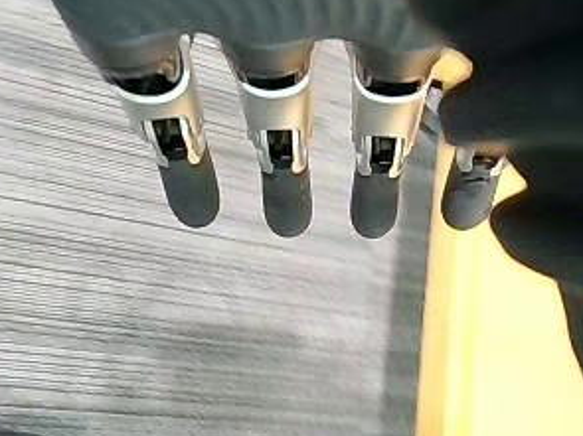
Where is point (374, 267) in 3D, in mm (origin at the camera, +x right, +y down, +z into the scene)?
(91, 54, 646)

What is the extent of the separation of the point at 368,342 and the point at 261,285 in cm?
12.9

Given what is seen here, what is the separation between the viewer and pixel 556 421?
1.455 ft

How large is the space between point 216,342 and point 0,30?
345 mm

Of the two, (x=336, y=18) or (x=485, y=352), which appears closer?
(x=336, y=18)

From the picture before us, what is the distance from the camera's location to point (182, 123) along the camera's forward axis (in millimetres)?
145

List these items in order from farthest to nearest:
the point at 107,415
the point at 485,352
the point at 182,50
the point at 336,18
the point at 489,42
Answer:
1. the point at 107,415
2. the point at 485,352
3. the point at 182,50
4. the point at 336,18
5. the point at 489,42

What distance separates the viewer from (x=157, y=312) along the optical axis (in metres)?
0.568

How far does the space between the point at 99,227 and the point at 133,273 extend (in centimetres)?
5.1

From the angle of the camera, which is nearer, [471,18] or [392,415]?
[471,18]

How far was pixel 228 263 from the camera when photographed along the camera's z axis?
23.73 inches

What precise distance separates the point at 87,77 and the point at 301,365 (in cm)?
34.4

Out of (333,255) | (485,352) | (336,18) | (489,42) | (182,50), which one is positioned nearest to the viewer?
(489,42)

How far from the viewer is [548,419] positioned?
44.3cm

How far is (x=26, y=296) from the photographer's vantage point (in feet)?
1.782

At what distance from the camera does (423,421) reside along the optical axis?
1.536 ft

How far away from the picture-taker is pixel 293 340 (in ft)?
1.954

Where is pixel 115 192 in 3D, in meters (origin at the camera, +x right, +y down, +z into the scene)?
(-0.164, -0.021, 0.594)

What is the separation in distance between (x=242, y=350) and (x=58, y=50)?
13.02 inches

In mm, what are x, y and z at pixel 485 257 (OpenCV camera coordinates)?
(158, 32, 475)

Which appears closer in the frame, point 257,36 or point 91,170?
point 257,36

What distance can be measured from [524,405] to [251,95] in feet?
1.307

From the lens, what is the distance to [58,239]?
1.856ft
